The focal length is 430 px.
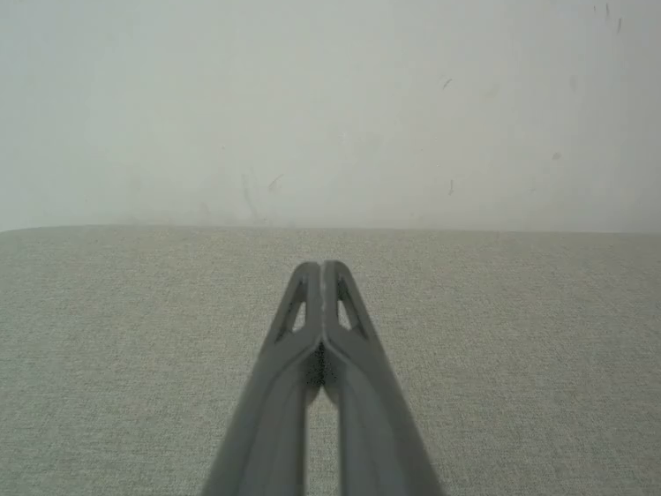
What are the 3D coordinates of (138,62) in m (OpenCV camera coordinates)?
(-0.215, -0.208, 0.476)

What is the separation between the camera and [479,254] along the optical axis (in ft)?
1.307

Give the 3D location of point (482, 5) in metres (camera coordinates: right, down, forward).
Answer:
(0.162, -0.258, 0.443)

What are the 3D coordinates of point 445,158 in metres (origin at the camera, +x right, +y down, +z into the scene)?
(0.144, -0.112, 0.542)

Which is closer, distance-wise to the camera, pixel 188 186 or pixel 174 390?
pixel 174 390

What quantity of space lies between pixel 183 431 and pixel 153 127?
1.303 ft

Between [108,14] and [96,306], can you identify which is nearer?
[96,306]

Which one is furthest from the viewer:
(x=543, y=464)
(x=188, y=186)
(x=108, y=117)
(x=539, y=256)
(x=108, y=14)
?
(x=188, y=186)

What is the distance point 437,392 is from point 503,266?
16.8cm

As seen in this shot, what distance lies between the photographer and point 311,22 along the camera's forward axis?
0.453m

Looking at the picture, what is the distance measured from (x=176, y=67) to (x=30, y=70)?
0.169m

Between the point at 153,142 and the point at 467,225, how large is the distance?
0.420 meters

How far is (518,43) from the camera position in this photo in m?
0.464

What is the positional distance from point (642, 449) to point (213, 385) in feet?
0.753

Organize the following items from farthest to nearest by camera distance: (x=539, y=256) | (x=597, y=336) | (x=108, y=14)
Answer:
(x=108, y=14), (x=539, y=256), (x=597, y=336)

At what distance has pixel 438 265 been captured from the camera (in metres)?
0.376

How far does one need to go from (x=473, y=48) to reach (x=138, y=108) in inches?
15.39

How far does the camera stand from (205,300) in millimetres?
326

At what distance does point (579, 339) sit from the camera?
29.3 cm

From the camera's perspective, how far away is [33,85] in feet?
1.607

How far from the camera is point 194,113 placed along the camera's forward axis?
0.509 metres

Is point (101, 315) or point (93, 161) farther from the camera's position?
point (93, 161)

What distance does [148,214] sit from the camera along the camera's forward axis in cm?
58.5
